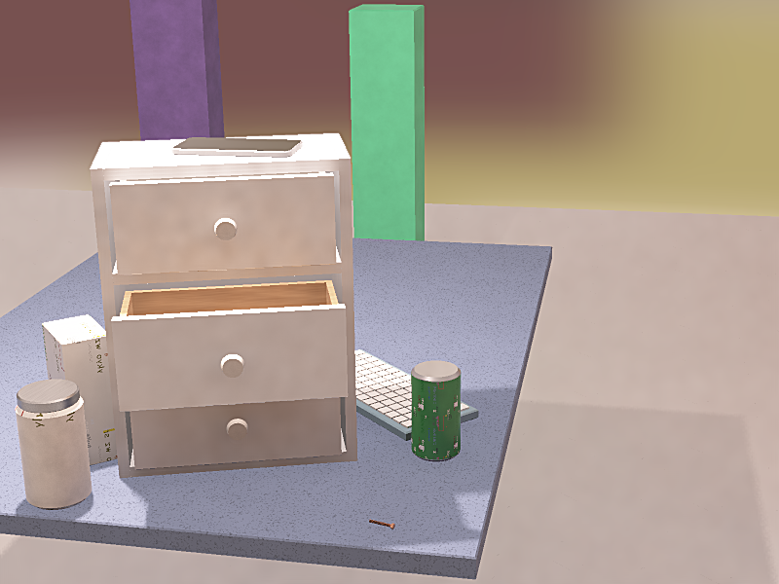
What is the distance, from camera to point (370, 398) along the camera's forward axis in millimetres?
1752

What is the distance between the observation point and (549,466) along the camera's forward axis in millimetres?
3324

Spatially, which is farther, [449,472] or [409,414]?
[409,414]

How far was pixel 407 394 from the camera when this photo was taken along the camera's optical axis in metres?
1.764

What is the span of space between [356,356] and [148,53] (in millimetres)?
1622

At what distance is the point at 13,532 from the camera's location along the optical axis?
1481mm

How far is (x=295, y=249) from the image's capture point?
1.482 m

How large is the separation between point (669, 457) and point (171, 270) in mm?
2227

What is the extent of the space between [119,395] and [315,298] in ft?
0.971

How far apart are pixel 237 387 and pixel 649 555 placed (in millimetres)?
1755

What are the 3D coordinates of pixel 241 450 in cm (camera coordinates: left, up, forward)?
(19.2, -20.6, 155.8)

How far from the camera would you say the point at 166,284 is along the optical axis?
1.650 meters

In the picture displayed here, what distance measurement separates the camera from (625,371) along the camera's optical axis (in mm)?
3970

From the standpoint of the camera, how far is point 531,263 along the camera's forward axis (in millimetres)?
2429

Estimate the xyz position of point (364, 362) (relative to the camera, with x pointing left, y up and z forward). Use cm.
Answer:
(3.9, -11.1, 188.6)

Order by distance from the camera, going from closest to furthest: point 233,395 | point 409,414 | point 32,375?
1. point 233,395
2. point 409,414
3. point 32,375

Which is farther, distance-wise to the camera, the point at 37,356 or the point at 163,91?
the point at 163,91
